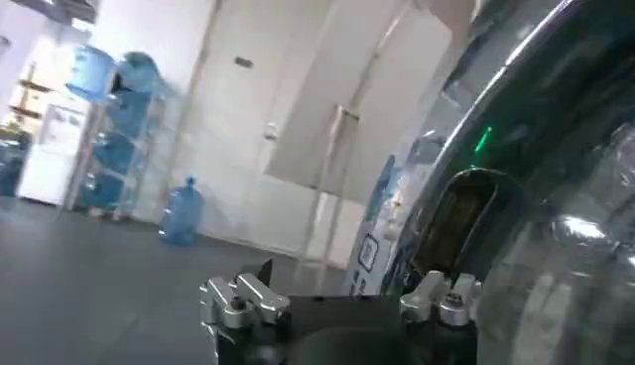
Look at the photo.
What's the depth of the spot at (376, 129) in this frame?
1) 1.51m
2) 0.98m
1
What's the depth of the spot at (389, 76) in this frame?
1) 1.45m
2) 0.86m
1
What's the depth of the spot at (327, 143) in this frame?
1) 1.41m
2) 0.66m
1
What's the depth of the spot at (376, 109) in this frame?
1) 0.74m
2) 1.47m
2
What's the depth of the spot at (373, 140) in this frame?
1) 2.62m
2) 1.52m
2
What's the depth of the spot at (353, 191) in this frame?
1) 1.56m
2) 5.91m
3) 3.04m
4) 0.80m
1
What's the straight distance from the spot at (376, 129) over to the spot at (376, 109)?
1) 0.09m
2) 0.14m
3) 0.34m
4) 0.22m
1
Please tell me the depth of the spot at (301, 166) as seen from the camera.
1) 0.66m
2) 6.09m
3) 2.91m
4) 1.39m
4
